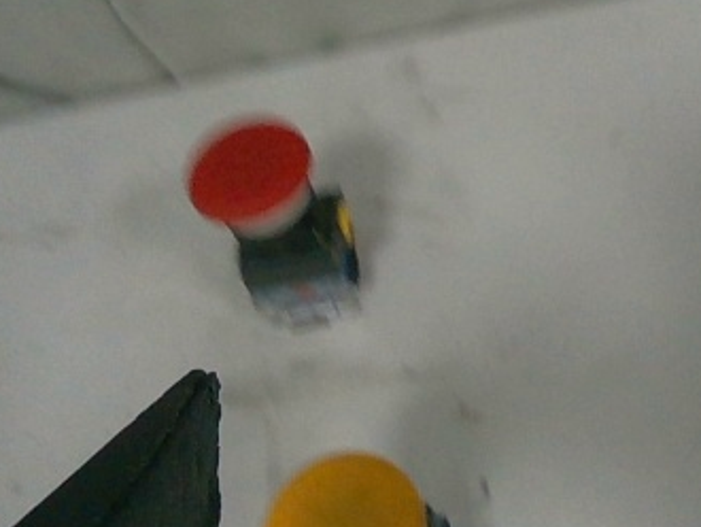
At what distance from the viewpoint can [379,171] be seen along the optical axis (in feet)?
1.07

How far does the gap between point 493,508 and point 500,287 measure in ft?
0.24

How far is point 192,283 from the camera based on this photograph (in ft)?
1.06

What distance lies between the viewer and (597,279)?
28.4 centimetres

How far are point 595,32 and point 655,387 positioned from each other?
0.15 m

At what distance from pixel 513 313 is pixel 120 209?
0.532ft

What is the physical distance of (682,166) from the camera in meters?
0.30

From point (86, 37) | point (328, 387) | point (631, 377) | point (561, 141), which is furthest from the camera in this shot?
point (86, 37)

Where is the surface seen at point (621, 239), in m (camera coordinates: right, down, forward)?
(0.095, -0.008, 0.288)

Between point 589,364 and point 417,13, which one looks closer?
point 589,364

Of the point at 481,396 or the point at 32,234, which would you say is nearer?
the point at 481,396

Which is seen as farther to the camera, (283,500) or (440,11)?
(440,11)

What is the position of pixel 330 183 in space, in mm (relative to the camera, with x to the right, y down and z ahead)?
(-7, -31, 329)

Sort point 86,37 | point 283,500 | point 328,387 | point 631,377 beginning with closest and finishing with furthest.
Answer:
1. point 283,500
2. point 631,377
3. point 328,387
4. point 86,37

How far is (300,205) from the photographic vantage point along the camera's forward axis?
0.25 metres

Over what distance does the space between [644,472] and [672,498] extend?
0.42 inches

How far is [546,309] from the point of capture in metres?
0.28

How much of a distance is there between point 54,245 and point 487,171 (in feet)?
0.56

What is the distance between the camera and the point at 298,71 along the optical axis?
0.36 m

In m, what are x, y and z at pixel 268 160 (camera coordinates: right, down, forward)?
(-0.023, -0.030, 0.245)

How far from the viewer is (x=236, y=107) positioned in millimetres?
358

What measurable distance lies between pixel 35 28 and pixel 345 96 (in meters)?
0.12

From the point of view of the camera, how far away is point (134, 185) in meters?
0.35
